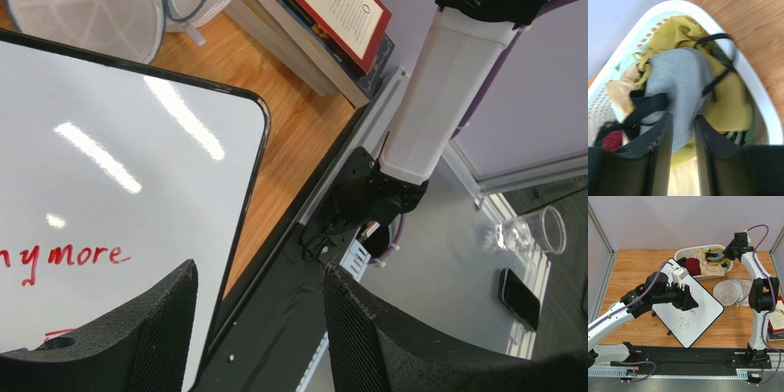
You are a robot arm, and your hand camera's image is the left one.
How much does the wrist need to advance for the fingertips to be even with the whiteboard at pixel 180,209, in m? A rough figure will do.

About 0.11 m

sideways offset the whiteboard at pixel 180,209 vs gripper
Report lengths in m. A rough figure will do.

Left 0.06 m

